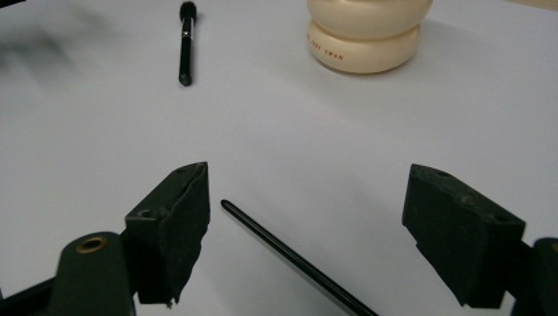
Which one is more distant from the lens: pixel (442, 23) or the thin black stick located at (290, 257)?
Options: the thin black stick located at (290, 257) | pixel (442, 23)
pixel (442, 23)
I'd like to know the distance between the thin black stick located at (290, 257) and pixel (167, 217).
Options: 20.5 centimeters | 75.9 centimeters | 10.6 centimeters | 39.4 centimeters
10.6 centimeters
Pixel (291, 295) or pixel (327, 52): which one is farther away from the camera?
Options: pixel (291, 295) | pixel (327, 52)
pixel (327, 52)
